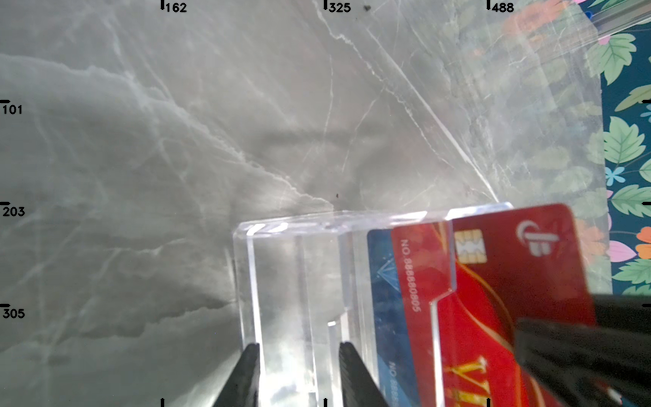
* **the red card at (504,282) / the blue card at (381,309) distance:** 0.053 m.
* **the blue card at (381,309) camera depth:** 0.123 m.
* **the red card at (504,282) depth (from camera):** 0.086 m.
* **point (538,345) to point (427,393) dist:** 0.052 m.
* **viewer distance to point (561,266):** 0.077 m.
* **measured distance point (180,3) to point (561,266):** 0.159 m.
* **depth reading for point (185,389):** 0.094 m.
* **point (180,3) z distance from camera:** 0.102 m.
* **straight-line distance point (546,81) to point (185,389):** 0.469 m.
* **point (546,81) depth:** 0.352 m.
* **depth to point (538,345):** 0.076 m.
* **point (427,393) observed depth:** 0.109 m.
